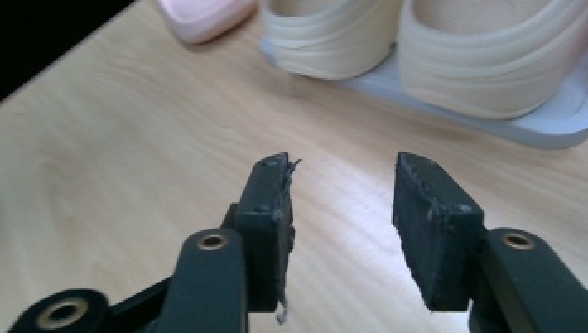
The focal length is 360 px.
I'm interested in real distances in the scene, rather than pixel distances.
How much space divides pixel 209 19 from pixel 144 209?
0.604 ft

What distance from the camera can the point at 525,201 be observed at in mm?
169

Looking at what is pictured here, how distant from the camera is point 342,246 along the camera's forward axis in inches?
7.51

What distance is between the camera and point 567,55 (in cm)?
16.3

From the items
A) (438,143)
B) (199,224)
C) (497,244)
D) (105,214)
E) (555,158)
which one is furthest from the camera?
(105,214)

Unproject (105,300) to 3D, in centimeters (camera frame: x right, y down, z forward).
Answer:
(-3.1, 2.2, 6.2)

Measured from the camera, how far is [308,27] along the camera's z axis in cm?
20.9

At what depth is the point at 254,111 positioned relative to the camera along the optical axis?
27.6 centimetres

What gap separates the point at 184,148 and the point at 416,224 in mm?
225

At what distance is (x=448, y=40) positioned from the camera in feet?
0.525

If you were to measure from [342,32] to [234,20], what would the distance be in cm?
16.6

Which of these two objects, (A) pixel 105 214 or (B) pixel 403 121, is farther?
(A) pixel 105 214

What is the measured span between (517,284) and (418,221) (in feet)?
0.100

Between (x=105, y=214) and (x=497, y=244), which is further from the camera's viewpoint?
(x=105, y=214)

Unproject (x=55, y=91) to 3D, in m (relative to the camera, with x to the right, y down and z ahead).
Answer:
(-0.262, -0.082, 0.409)

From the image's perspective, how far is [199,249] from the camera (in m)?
0.071

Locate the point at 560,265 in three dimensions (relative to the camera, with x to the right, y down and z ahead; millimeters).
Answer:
(48, 18, 62)

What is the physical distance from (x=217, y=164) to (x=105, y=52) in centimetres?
26.7

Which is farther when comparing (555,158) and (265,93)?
(265,93)

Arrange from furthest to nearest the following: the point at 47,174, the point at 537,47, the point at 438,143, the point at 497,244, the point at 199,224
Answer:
the point at 47,174 > the point at 199,224 > the point at 438,143 > the point at 537,47 > the point at 497,244

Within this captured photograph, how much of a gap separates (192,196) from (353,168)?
0.111 metres

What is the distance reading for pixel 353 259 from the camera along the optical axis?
0.185 meters

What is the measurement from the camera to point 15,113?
1.355ft
